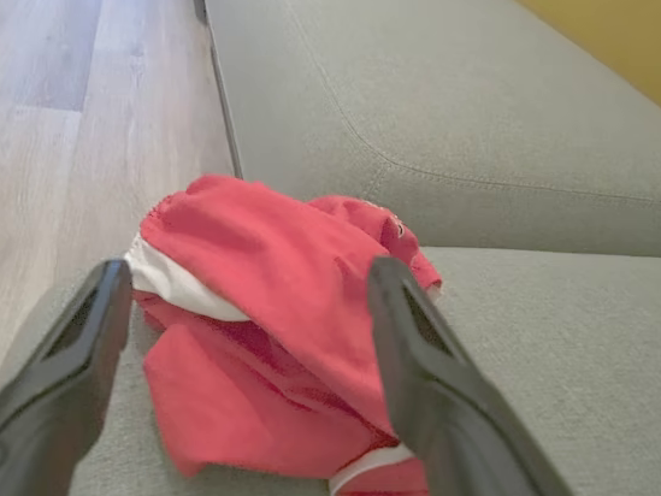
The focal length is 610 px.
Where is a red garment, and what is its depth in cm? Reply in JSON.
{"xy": [263, 383], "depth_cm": 24.8}
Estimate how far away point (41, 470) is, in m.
0.079
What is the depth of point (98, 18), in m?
1.588
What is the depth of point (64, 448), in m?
0.086
